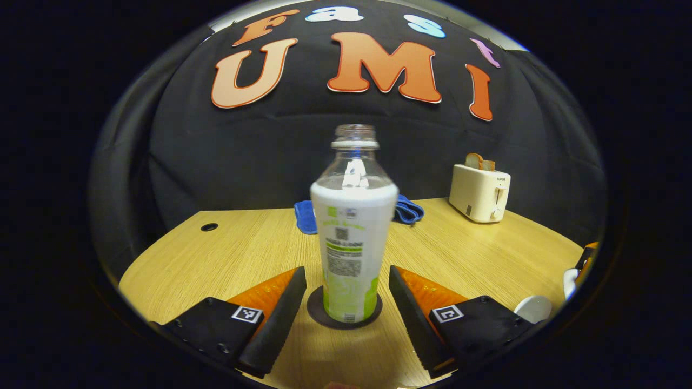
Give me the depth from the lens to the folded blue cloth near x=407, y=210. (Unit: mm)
~394 mm.
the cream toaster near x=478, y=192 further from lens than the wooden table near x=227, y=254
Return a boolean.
True
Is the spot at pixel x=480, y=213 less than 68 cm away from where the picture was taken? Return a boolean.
True
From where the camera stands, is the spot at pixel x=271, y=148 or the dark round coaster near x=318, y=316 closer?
The dark round coaster near x=318, y=316.
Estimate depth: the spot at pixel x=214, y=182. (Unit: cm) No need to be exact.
~43 cm.
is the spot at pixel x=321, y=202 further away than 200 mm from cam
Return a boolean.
False
